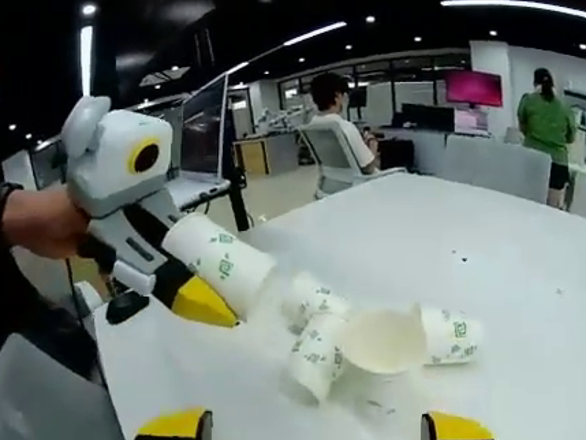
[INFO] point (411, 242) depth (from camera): 57.3 centimetres.
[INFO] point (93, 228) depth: 17.2 centimetres.
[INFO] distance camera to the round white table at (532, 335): 27.1 centimetres.
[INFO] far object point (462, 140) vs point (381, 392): Point (462, 140).
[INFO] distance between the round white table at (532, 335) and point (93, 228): 50.7 centimetres.
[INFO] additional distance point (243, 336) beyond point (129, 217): 17.2 centimetres.
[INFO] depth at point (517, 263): 43.9 centimetres.
